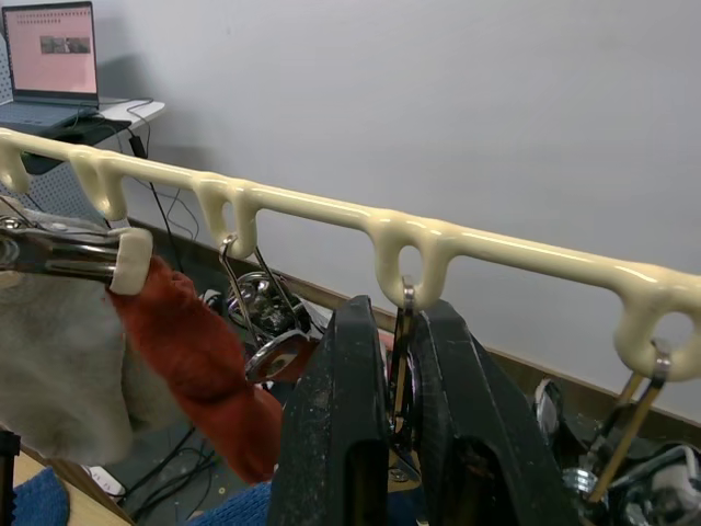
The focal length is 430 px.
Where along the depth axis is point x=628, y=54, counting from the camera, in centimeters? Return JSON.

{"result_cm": 57.2}

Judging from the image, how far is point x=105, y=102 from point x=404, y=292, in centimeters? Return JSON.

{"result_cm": 116.9}

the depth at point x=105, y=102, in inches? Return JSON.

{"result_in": 39.6}

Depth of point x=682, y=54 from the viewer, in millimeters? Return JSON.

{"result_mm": 546}

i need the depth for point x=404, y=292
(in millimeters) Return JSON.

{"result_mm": 88}

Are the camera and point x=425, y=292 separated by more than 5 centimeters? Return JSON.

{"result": true}

